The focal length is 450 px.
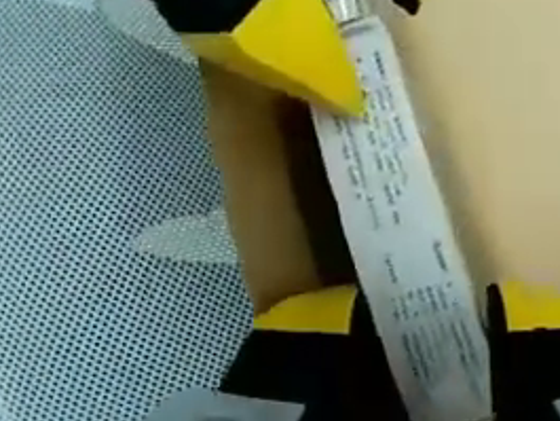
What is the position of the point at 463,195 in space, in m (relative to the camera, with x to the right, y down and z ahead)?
(0.069, -0.004, 0.160)

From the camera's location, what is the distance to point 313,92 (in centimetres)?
9.4

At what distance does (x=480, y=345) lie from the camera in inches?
4.05

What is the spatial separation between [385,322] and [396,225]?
0.03 meters

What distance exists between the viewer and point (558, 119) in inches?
5.36

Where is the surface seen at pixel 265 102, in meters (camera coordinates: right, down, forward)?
(-0.005, -0.031, 0.127)

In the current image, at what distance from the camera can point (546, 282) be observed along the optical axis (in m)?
0.14

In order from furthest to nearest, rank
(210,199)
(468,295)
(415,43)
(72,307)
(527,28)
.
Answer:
(210,199)
(72,307)
(415,43)
(527,28)
(468,295)

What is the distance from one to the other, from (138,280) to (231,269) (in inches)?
2.02

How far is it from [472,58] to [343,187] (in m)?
0.09

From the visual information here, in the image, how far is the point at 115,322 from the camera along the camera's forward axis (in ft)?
0.69

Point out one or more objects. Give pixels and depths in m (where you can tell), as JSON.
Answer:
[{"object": "long white printed strip", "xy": [392, 208], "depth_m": 0.110}, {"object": "grey mesh chair seat", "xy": [64, 227]}]

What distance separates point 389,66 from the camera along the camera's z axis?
0.11 metres

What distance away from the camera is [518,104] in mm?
145

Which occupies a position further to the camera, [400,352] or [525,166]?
[525,166]

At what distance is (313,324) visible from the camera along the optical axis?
0.316 ft

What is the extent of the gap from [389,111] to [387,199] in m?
0.02

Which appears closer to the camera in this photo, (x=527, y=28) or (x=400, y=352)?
(x=400, y=352)
